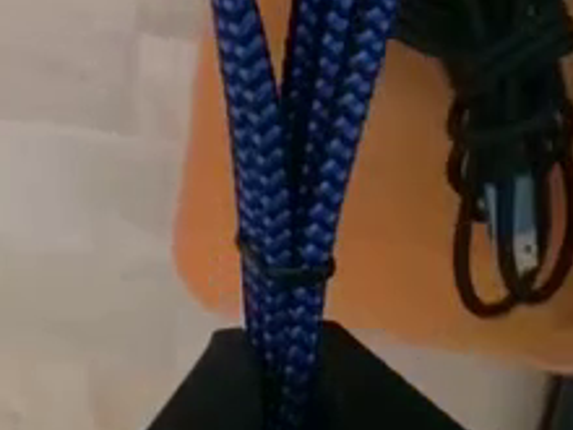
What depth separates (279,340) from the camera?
93mm

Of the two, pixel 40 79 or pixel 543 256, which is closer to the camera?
pixel 543 256

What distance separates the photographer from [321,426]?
0.080m

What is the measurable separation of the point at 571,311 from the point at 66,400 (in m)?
0.185

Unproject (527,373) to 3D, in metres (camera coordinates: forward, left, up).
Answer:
(0.305, -0.082, -0.055)

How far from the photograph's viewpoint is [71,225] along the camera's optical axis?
0.983ft

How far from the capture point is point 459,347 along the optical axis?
240 millimetres

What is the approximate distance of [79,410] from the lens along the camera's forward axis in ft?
1.047

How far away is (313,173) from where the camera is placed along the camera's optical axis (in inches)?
3.58

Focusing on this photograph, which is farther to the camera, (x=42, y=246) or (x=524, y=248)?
(x=42, y=246)

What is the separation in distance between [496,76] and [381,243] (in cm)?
7.9

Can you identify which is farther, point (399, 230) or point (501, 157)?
point (399, 230)

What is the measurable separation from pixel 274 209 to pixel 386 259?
0.206 m

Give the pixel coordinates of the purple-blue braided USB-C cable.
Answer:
(306, 6)

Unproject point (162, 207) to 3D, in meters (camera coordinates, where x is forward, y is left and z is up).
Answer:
(0.296, 0.045, 0.003)

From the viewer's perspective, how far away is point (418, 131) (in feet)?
0.925

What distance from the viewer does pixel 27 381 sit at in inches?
12.50

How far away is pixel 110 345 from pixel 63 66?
4.11 inches
